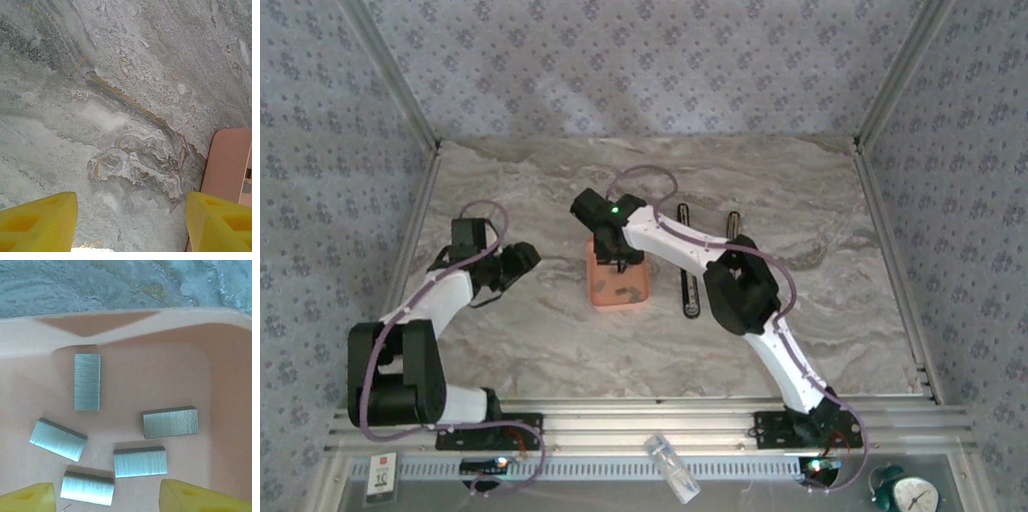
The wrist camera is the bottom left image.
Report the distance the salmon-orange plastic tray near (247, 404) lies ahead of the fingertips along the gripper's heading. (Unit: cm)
1.6 centimetres
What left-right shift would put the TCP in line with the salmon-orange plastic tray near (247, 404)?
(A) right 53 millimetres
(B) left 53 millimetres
(A)
